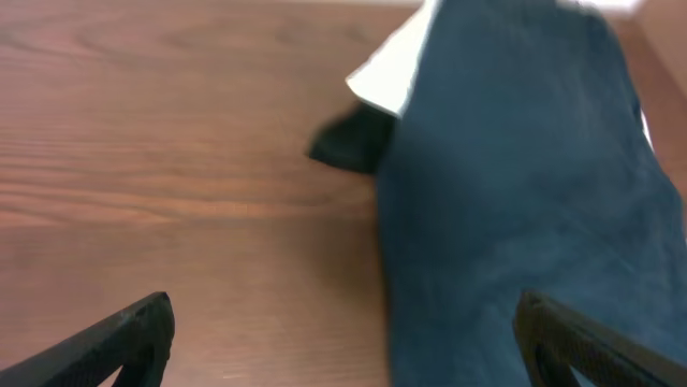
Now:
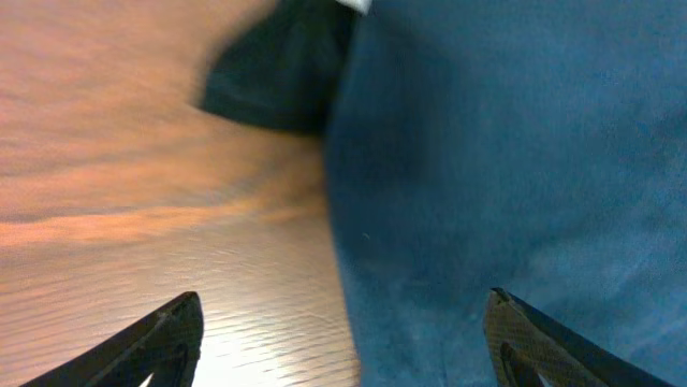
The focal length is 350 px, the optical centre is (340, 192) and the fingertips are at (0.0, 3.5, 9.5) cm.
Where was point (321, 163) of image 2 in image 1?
[373, 191]
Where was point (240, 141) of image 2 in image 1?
[327, 174]
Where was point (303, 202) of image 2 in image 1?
[360, 211]
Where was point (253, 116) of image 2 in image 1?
[335, 162]
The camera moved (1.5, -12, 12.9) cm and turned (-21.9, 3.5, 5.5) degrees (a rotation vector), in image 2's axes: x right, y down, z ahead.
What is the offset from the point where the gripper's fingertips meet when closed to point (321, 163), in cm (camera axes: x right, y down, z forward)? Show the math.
In image 1: (373, 191)
Lens distortion: small
Corrected for the turn = (373, 191) rotated by (21.9, -3.5, -5.5) degrees = (346, 48)
Shift in y = 48 - 163 = -115 px
Pixels from centre = 48 - 192 = -144 px
Depth = (focal length * move down - pixels from centre * move ahead) / shift = (350 * (-12) - (-144) * 12.9) / (-115) = (-4200 - (-1857.6)) / (-115) = -2342.4 / (-115) = 20.4 cm
Right of the camera = (x - centre x) * depth / focal length = (321 - 340) * 20.4 / 350 = -1.1 cm
Down from the camera = (y - centre y) * depth / focal length = (163 - 192) * 20.4 / 350 = -1.7 cm
Offset = (right, down, depth) - fingertips = (-1.1, -1.7, 20.4) - (0.0, 3.5, 9.5) = (-1.1, -5.2, 10.9) cm
Is that point where the fingertips would close? no
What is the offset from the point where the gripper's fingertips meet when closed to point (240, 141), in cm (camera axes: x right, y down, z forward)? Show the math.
In image 1: (327, 174)
Lens distortion: small
Corrected for the turn = (327, 174) rotated by (21.9, -3.5, -5.5) degrees = (294, 32)
Shift in y = 32 - 141 = -109 px
Pixels from centre = 32 - 192 = -160 px
Depth = (focal length * move down - pixels from centre * move ahead) / shift = (350 * (-12) - (-160) * 12.9) / (-109) = (-4200 - (-2064)) / (-109) = -2136 / (-109) = 19.6 cm
Right of the camera = (x - centre x) * depth / focal length = (240 - 340) * 19.6 / 350 = -5.6 cm
Down from the camera = (y - centre y) * depth / focal length = (141 - 192) * 19.6 / 350 = -2.9 cm
Offset = (right, down, depth) - fingertips = (-5.6, -2.9, 19.6) - (0.0, 3.5, 9.5) = (-5.6, -6.4, 10.1) cm
Is that point where the fingertips would close? no
